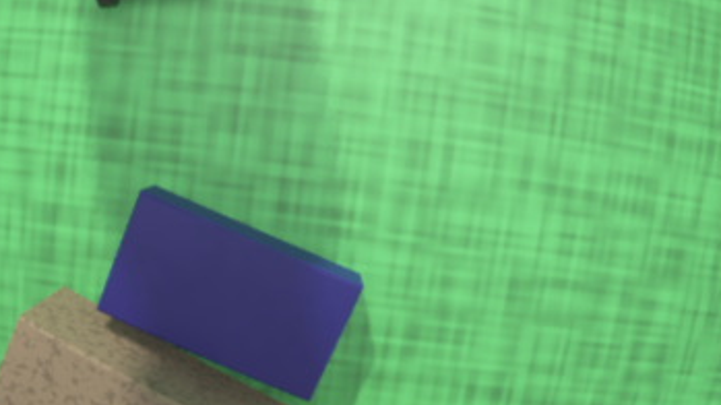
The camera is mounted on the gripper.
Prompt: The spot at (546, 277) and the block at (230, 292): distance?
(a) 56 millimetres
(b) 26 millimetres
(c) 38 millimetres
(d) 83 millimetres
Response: d

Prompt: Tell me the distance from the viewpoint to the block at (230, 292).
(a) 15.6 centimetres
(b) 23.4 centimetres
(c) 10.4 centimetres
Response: a

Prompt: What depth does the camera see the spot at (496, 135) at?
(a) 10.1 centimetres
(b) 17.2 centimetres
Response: b

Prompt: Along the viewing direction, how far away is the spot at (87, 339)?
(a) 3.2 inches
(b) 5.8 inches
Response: b

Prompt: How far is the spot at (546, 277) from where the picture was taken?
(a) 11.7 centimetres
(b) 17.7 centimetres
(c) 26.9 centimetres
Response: b

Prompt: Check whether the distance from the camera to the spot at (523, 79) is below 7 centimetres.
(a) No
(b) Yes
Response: a

